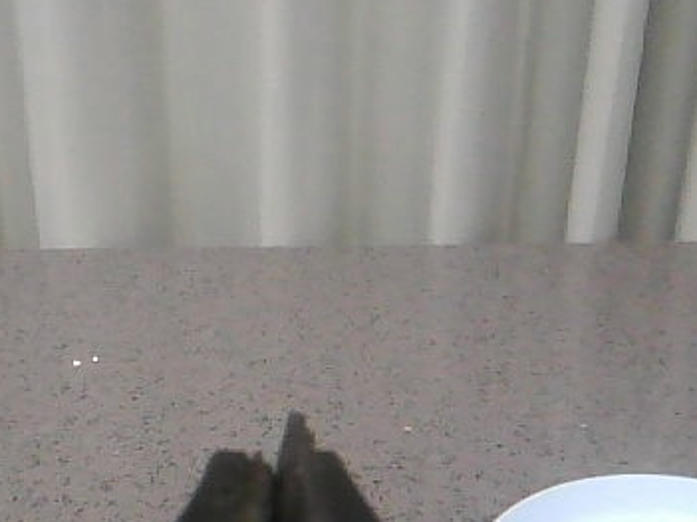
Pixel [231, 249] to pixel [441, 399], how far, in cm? Straight line: 26.3 centimeters.
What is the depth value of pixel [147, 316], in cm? About 64.2 centimeters.
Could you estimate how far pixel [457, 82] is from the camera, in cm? It's 72.1 centimeters away.
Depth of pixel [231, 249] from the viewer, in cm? It's about 75.4 centimeters away.
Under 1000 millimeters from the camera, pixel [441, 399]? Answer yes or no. Yes.
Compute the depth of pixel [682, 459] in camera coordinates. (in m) It's roughly 0.507 meters from the lens.
